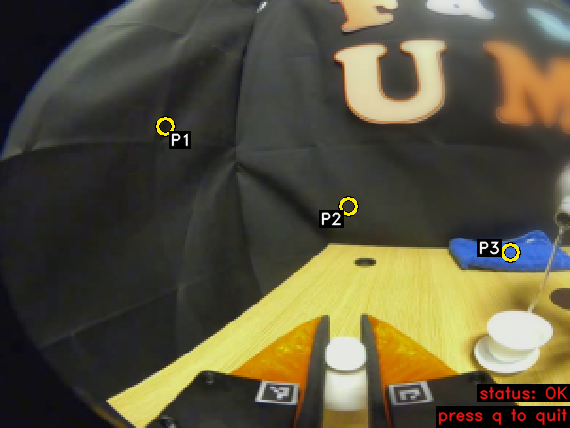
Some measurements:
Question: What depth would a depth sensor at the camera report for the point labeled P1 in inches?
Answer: The point labeled P1 sits about 18.5 inches away.

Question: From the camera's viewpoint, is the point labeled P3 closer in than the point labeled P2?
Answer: Yes

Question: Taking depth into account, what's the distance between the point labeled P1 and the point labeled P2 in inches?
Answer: That's roughly 21.8 inches.

